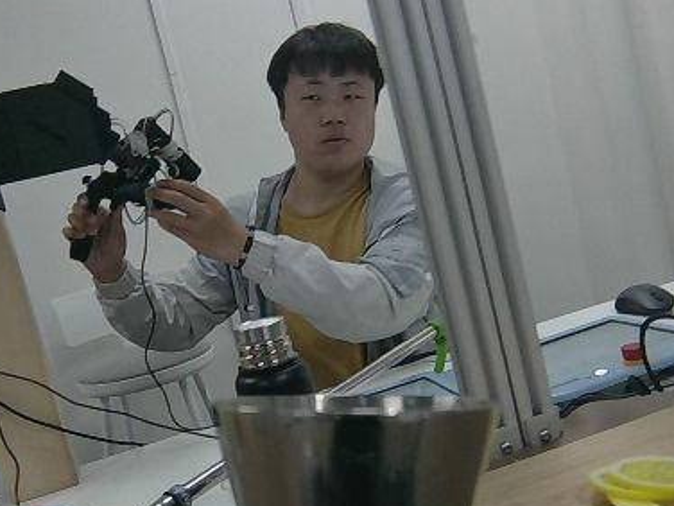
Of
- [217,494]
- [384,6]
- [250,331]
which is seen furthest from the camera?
[217,494]

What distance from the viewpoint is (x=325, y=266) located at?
1249 mm

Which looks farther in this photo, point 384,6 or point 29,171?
point 29,171

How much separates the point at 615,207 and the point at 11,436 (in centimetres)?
211.1

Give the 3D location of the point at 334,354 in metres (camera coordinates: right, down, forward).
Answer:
(-0.005, 0.175, 1.439)

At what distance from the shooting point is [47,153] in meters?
1.105

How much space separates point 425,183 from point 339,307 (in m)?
0.667

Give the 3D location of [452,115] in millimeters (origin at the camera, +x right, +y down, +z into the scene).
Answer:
(82, -97, 601)

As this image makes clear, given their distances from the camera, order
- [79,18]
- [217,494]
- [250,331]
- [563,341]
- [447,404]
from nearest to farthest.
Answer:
[447,404] → [250,331] → [217,494] → [563,341] → [79,18]

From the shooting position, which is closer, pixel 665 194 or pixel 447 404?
pixel 447 404

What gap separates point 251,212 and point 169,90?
999 mm

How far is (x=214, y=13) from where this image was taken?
2.476 meters

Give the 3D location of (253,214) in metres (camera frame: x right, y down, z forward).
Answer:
(-0.159, -0.073, 1.581)

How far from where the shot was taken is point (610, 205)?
8.930 feet

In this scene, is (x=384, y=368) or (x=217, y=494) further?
(x=384, y=368)

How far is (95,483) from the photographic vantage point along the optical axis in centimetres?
110.8

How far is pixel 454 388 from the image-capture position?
41.72 inches

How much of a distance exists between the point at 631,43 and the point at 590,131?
0.985ft

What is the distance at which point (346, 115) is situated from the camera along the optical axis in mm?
1391

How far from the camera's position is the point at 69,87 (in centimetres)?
110.9

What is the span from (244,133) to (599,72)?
106.7 centimetres

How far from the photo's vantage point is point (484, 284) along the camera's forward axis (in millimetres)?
612

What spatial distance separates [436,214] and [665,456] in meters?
0.217
